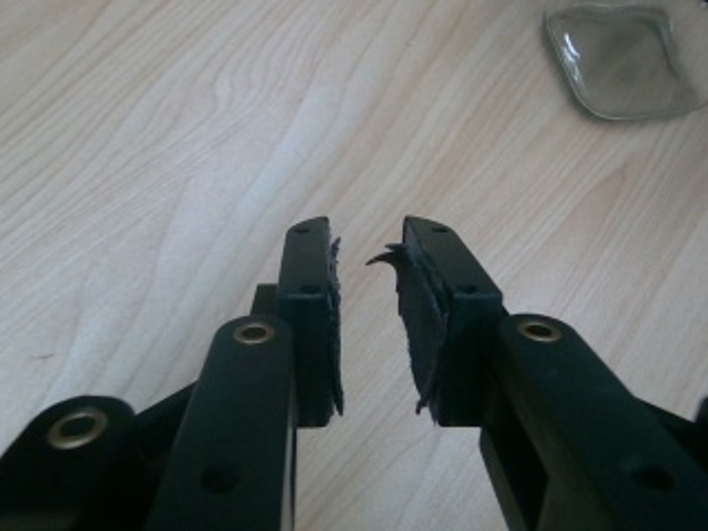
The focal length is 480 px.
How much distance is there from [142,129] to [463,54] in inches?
5.97

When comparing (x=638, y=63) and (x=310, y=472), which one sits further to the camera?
(x=638, y=63)

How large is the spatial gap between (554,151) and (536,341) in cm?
17.0

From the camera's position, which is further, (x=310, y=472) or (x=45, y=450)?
(x=310, y=472)

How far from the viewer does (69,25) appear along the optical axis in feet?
0.686

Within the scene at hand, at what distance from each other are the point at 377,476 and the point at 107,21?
22.5 centimetres

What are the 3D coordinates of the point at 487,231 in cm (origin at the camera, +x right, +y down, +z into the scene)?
(5.5, -1.4, 20.3)

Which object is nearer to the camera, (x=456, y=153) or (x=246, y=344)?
(x=246, y=344)

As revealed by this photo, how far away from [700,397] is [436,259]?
16.4 centimetres

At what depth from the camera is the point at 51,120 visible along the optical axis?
7.60 inches

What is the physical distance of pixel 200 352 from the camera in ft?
0.562

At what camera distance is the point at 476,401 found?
0.285 feet

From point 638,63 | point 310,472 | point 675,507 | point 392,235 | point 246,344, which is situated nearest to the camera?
point 675,507

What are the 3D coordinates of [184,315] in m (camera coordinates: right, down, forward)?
(-0.063, 0.018, 0.175)

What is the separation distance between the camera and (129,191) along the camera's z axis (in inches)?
7.38

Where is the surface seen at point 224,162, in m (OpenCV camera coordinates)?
(-0.054, -0.043, 0.197)

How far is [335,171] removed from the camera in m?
0.202

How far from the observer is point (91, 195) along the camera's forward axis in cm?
18.5

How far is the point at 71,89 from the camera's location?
7.82 inches

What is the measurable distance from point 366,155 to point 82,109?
12.1 cm

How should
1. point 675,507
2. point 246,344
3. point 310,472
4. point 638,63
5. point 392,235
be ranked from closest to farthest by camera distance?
point 675,507, point 246,344, point 310,472, point 392,235, point 638,63

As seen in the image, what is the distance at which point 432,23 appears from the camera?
0.235 meters

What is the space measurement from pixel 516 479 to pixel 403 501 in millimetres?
106
